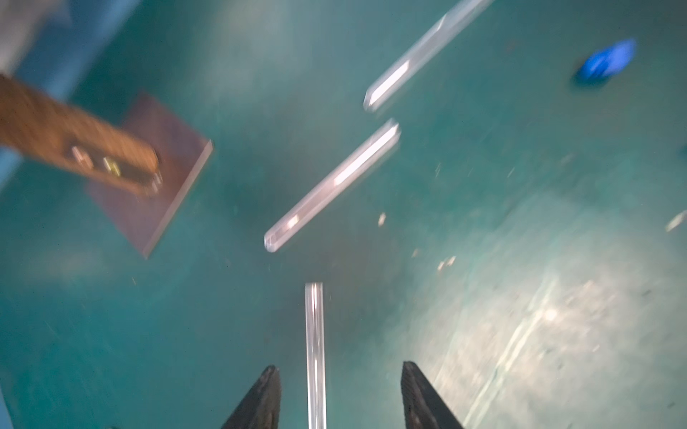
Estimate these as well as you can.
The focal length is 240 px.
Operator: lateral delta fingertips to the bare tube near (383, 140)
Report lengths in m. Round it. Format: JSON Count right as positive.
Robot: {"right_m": 0.04}
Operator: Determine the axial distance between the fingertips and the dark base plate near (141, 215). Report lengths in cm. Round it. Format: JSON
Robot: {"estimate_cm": 18}
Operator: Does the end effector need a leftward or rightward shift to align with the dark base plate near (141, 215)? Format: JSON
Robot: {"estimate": "left"}
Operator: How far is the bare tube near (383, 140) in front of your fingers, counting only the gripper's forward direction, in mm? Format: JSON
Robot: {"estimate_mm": 156}
